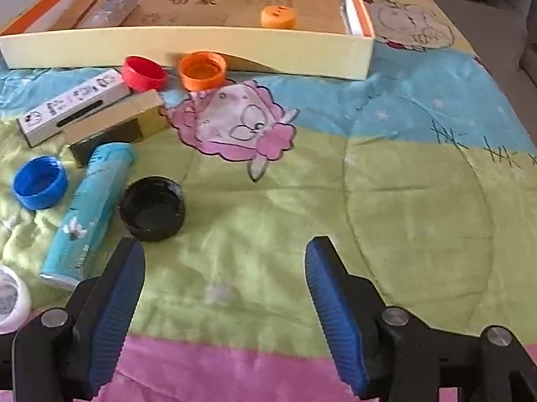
Prompt: Is the width of the black lid too great for fingers that open to 0.043m?
Response: no

Prompt: The orange cap at (278, 17) is fixed. To meet it, should the patterned tube go farther from the camera or closer to the camera? Reply with one of those two words.
Response: farther

Prompt: The black lid is fixed in place. Closer to the camera or farther from it: which way does the orange cap at (278, 17) have to go to reach it?
Response: closer

Prompt: Left or right: which way does the black lid travel to reach the orange cap at (278, 17) in this shot?
Response: right

Prompt: Using the orange cap at (278, 17) as the anchor, say whether the patterned tube is right or left of it in the image.
Response: left

